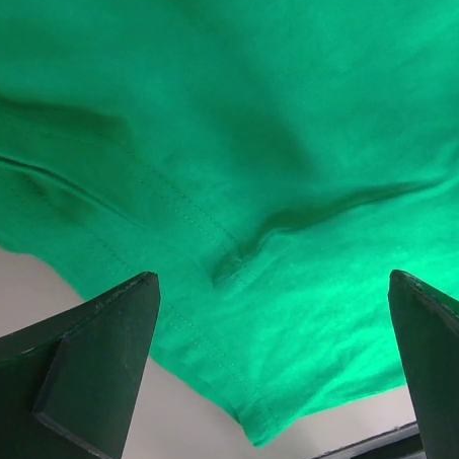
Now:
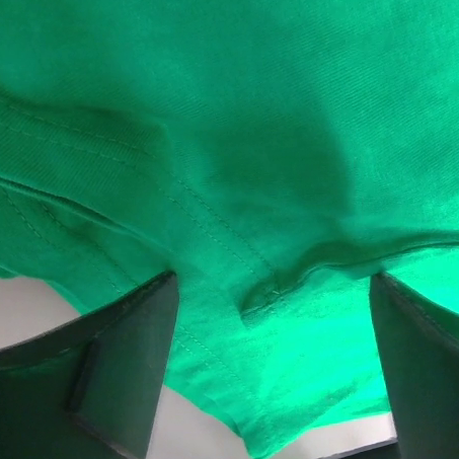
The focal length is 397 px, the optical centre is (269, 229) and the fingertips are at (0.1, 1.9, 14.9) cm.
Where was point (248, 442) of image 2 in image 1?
[246, 426]
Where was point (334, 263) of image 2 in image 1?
[286, 229]
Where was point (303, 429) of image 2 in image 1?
[298, 411]
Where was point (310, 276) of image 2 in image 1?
[267, 242]
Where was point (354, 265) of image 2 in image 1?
[303, 229]
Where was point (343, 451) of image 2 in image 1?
[351, 443]
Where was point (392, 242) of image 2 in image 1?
[333, 204]
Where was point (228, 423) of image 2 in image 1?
[227, 408]
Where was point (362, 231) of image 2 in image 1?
[305, 196]
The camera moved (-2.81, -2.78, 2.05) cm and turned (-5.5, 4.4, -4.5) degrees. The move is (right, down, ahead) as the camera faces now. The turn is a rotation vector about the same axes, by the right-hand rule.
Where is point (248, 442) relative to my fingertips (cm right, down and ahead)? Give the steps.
Match in image 1: (246, 426)
Lens distortion: small
Corrected for the turn = (246, 426) rotated by (5.5, -4.4, 4.5) degrees = (203, 379)
Shift in y = 379 - 442 = -63 px
Pixels from centre = 379 - 229 = 150 px
Depth = (focal length × move down - pixels from centre × move ahead) / shift = (397 × (-2.78) - 150 × 2.05) / (-63) = (-1103.66 - 307.5) / (-63) = -1411.16 / (-63) = 22.4 cm
Right of the camera = (x - centre x) × depth / focal length = (248 - 269) × 22.4 / 397 = -1.2 cm
Down from the camera = (y - centre y) × depth / focal length = (442 - 229) × 22.4 / 397 = 12.0 cm
From the fingertips = (right, down, depth) - fingertips = (-1.2, 12.0, 22.4) - (0.1, 1.9, 14.9) = (-1.3, 10.1, 7.5) cm
Between the fingers? no
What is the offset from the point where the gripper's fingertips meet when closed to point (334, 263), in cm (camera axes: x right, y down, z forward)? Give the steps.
Match in image 1: (286, 229)
Lens distortion: small
Corrected for the turn = (286, 229) rotated by (5.5, -4.4, 4.5) degrees = (257, 191)
Shift in x = 257 - 334 = -77 px
Pixels from centre = 257 - 269 = -12 px
Depth = (focal length × move right - pixels from centre × move ahead) / shift = (397 × (-2.81) - (-12) × 2.05) / (-77) = (-1115.57 - (-24.6)) / (-77) = -1090.97 / (-77) = 14.2 cm
Right of the camera = (x - centre x) × depth / focal length = (334 - 269) × 14.2 / 397 = 2.3 cm
Down from the camera = (y - centre y) × depth / focal length = (263 - 229) × 14.2 / 397 = 1.2 cm
From the fingertips = (right, down, depth) - fingertips = (2.3, 1.2, 14.2) - (0.1, 1.9, 14.9) = (2.2, -0.7, -0.7) cm
Between the fingers? maybe
